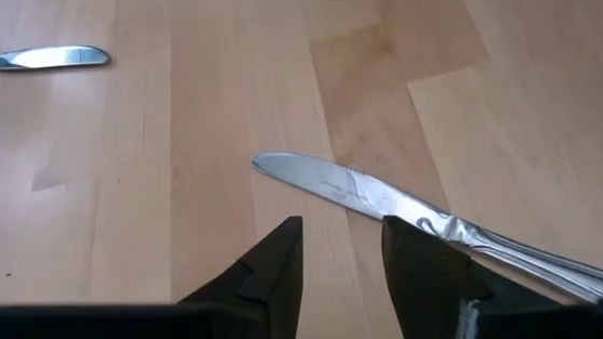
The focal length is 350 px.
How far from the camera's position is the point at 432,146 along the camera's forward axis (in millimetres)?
173

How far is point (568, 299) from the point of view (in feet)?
0.44

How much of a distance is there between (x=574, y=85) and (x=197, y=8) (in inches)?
9.40

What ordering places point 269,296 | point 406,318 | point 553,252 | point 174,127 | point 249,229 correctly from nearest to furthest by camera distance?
point 269,296
point 406,318
point 553,252
point 249,229
point 174,127

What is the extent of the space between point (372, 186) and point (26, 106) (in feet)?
0.82

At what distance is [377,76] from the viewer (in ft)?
0.65

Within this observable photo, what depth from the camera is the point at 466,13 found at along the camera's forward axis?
0.20 metres

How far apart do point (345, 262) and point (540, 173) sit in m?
0.10

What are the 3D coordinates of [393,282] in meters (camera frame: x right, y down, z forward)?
(0.025, 0.030, 0.093)

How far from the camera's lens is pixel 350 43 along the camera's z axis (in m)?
0.21

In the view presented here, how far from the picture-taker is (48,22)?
29.0 cm

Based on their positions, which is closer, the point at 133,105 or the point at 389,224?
the point at 389,224

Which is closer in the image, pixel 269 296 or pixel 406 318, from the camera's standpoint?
pixel 269 296

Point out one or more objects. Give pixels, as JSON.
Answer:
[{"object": "table knife", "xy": [398, 209]}]

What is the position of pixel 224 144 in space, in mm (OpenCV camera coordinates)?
(-43, -14, 201)

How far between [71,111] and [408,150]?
221 millimetres

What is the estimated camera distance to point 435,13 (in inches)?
8.14

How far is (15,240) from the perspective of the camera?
0.673 ft
